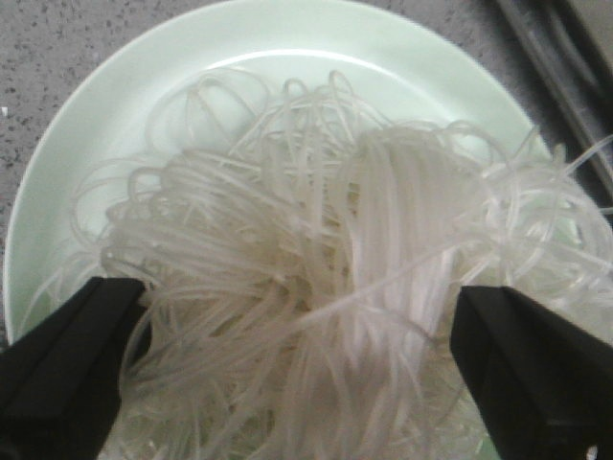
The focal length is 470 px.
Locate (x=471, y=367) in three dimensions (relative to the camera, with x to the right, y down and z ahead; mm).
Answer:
(33, 32, 96)

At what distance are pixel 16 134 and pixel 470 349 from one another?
0.162 m

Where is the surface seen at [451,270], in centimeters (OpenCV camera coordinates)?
(3.7, 1.6, 12.1)

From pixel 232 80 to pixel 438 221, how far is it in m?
0.090

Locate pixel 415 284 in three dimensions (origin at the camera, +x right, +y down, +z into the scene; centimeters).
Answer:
(2.6, 1.8, 11.2)

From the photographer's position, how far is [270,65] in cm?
17.2

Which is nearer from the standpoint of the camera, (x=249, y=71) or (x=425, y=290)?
(x=425, y=290)

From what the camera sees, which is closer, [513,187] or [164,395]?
[164,395]

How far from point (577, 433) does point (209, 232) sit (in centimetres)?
9.3

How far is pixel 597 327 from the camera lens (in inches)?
5.58

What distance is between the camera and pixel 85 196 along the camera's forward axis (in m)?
0.156

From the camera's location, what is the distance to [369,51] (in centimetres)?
18.5

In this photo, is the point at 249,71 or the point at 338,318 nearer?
the point at 338,318

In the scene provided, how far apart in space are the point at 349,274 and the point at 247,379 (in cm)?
3.3

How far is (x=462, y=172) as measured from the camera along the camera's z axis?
135 mm

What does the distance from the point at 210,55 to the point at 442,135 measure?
89mm

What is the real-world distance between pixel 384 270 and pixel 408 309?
1.0 cm

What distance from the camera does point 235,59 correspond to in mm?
171

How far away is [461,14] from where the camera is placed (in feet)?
0.650

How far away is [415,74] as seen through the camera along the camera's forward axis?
0.187 meters

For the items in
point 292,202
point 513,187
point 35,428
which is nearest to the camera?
point 35,428

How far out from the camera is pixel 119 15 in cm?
18.0

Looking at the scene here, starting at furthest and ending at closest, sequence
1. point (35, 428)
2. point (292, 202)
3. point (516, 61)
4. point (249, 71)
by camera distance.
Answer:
1. point (516, 61)
2. point (249, 71)
3. point (292, 202)
4. point (35, 428)
